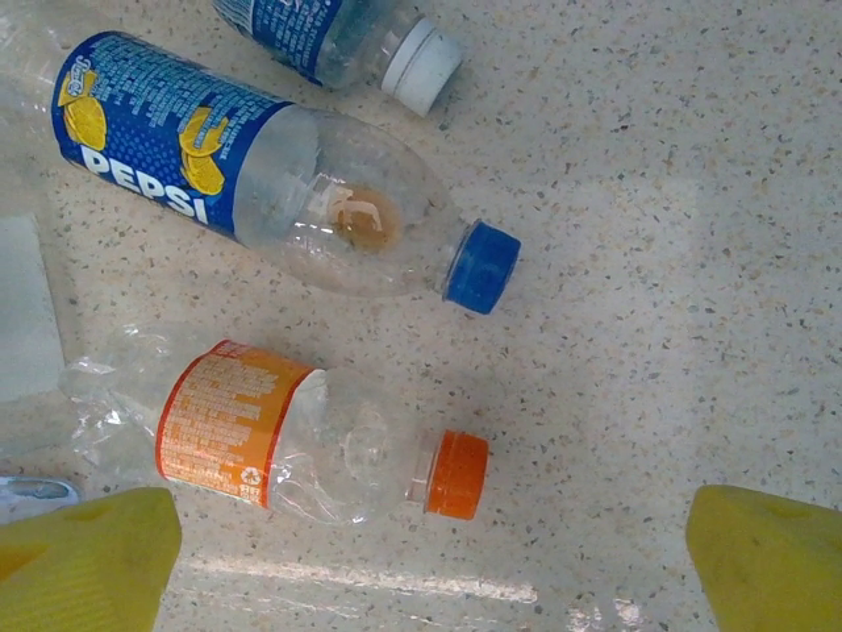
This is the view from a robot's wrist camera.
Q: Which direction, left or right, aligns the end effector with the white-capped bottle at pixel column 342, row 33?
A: Left.
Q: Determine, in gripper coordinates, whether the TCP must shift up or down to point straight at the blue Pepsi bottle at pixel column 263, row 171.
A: Up.
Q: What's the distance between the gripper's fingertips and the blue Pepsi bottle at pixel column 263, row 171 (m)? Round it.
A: 0.13 metres.
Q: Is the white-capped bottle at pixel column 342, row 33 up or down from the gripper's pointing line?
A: Up.
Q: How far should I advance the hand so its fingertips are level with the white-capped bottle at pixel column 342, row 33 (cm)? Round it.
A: 14 centimetres.
